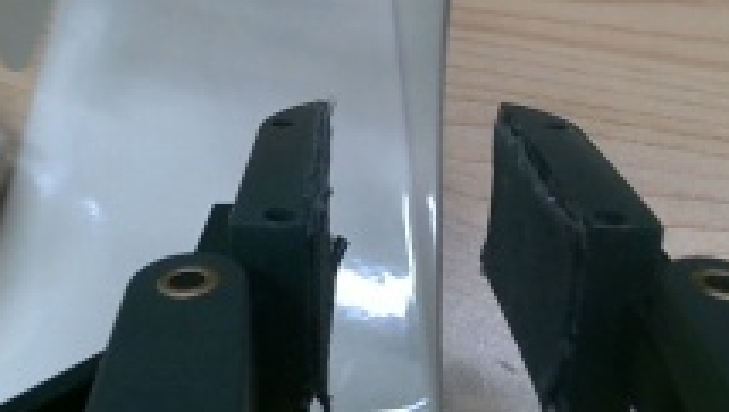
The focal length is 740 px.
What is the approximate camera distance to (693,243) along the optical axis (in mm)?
144

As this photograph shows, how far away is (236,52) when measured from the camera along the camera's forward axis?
0.17m

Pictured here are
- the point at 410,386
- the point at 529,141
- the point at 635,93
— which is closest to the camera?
the point at 529,141

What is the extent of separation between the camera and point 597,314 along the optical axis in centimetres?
7.6

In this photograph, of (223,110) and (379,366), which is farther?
(223,110)

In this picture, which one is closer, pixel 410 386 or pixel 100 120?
pixel 410 386

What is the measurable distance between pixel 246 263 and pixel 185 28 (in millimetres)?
120

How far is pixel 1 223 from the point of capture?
0.510 ft

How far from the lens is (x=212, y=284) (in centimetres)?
6.9

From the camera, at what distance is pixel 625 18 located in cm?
17.5

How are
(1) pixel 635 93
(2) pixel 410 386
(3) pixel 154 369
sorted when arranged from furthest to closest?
(1) pixel 635 93 → (2) pixel 410 386 → (3) pixel 154 369

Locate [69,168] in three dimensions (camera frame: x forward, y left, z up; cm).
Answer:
(16.1, 6.5, 0.8)

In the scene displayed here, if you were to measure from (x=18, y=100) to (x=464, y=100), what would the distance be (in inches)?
4.14

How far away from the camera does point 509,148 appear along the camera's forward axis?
0.09 m

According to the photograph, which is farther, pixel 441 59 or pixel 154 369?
pixel 441 59

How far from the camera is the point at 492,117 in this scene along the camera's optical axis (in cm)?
16.3

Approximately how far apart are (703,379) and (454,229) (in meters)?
0.09

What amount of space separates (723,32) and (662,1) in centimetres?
1.6

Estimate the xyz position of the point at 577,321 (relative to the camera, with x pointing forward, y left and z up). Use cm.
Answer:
(7.7, -2.2, -1.2)

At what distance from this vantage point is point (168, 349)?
61mm

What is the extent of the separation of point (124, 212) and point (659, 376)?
114 millimetres

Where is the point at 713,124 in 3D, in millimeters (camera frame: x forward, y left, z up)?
(159, -75, 18)
